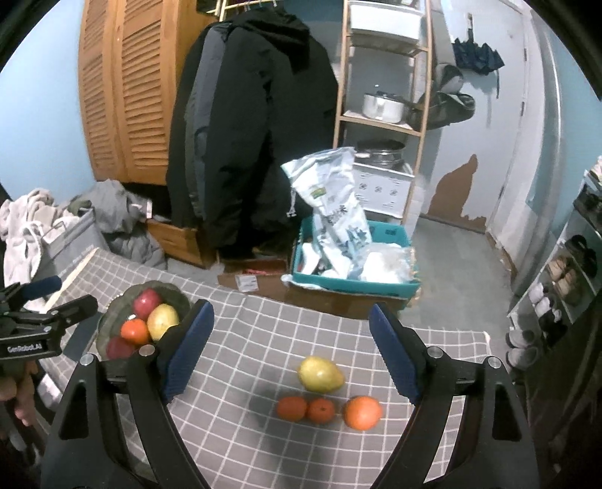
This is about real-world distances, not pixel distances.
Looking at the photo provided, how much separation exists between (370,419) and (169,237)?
1052mm

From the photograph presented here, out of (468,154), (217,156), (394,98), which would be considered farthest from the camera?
(468,154)

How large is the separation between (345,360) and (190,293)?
36.0 cm

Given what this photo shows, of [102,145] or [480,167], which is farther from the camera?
[480,167]

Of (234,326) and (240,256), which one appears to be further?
(240,256)

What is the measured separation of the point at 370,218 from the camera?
81.4 cm

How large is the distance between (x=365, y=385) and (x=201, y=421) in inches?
11.56

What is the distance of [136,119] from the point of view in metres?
0.666

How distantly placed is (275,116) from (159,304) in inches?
21.58

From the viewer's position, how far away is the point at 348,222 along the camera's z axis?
0.680 meters

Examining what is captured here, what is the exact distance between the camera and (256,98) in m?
0.524

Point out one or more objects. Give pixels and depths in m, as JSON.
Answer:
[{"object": "orange", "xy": [362, 413], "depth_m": 0.272}, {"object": "loose pear", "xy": [321, 374], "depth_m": 0.323}]

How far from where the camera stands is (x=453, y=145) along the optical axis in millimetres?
1176

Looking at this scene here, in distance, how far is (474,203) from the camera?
1344 millimetres

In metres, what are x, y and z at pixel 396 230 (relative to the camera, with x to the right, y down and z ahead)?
(0.366, -0.044, 0.751)

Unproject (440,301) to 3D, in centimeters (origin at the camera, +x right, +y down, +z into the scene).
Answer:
(73.5, 28.5, 95.2)

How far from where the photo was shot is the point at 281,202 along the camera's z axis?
67.8 cm

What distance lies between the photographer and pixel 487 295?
3.112 ft
